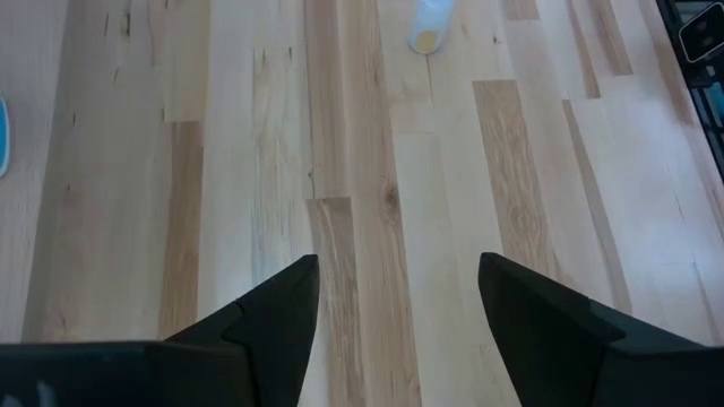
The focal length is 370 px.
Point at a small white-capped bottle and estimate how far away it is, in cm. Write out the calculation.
Location: (425, 37)
Opposite edges: (415, 22), (446, 29)
Apparent size = sqrt((446 - 415)^2 + (29 - 22)^2) = 32 px
Actual size: about 2.9 cm
Depth = focal length * actual size / apparent size = 370 * 2.9 / 32 = 33.5 cm
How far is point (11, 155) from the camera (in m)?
0.170
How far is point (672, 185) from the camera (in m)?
0.349
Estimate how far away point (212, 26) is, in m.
0.371
